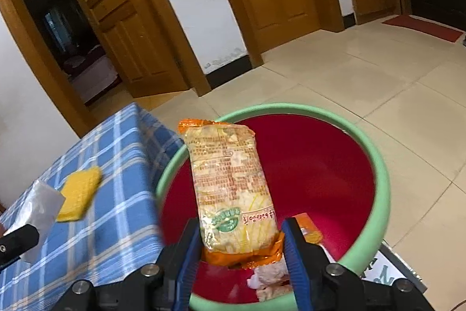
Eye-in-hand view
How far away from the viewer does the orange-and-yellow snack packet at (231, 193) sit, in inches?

Approx. 4.9 inches

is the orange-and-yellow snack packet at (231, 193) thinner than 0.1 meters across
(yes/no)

Yes

